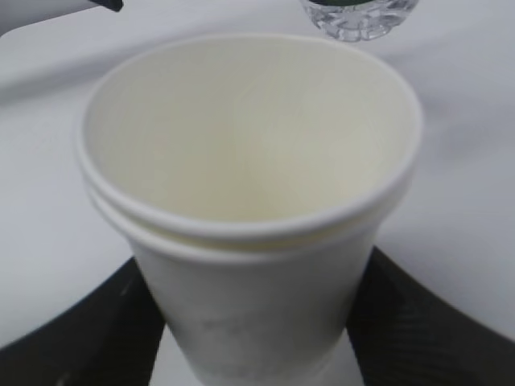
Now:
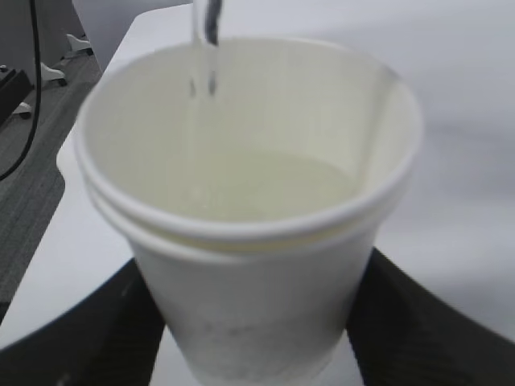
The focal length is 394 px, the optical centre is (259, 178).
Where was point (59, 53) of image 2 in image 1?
out of view
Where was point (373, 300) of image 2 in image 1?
on the gripper
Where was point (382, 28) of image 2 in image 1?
[258, 16]
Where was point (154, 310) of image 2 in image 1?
on the gripper
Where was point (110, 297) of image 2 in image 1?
on the gripper
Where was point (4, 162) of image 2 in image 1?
out of view
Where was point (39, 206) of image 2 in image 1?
out of view
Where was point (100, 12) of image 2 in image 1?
out of view
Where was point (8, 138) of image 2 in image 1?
out of view
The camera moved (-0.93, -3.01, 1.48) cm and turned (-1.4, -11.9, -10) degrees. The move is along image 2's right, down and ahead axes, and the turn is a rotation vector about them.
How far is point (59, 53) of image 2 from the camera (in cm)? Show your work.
In image 1: out of view, so can't triangulate
Depth ≈ 313.5 cm
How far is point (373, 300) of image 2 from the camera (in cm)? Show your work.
In image 1: it moves with the camera, so can't triangulate
Depth ≈ 9.3 cm
